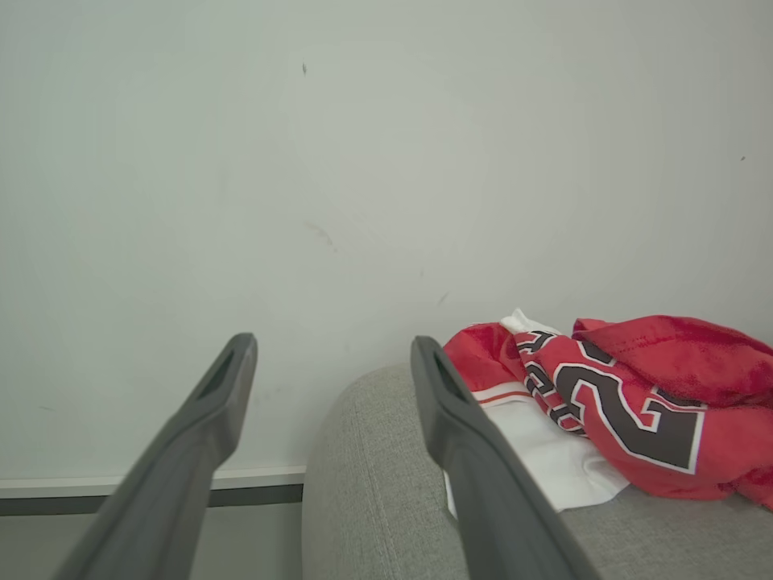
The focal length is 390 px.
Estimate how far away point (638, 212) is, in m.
0.48
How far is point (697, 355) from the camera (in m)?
0.21
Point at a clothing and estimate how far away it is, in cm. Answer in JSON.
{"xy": [706, 416], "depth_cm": 19.6}
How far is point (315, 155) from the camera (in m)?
0.41
